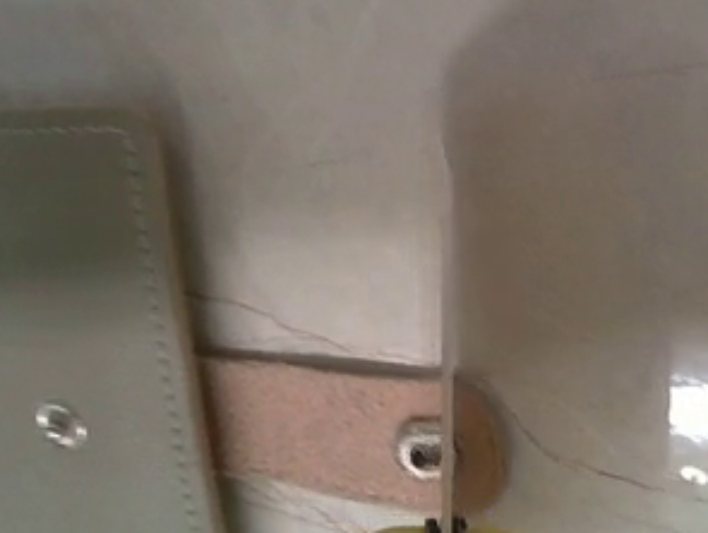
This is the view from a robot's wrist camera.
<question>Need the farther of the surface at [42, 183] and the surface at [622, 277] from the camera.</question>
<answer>the surface at [42, 183]</answer>
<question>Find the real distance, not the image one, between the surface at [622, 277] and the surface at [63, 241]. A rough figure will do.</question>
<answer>9 cm</answer>
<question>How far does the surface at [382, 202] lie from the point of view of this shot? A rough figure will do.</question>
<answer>13 cm</answer>
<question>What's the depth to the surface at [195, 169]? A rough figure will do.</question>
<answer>15 cm</answer>
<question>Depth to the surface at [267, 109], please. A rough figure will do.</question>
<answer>14 cm</answer>
